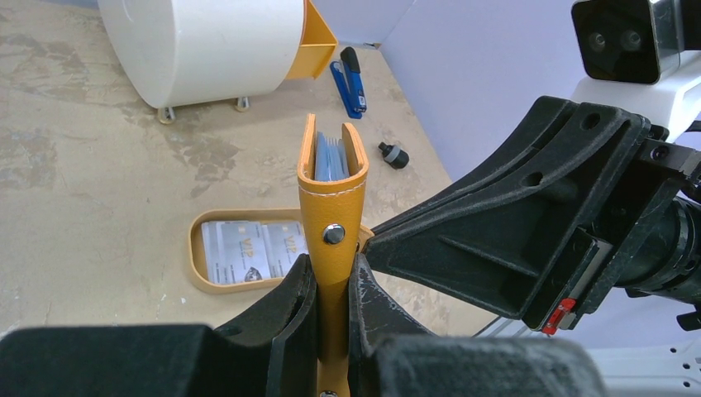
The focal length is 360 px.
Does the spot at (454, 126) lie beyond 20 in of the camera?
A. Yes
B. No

A

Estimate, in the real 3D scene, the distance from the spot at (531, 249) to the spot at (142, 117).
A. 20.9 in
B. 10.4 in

A

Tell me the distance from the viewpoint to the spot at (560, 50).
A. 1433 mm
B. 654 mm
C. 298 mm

B

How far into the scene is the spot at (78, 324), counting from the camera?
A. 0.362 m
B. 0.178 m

A

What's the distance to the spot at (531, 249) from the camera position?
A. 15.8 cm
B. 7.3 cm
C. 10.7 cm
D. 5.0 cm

A

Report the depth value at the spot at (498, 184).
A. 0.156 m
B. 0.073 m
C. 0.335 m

A

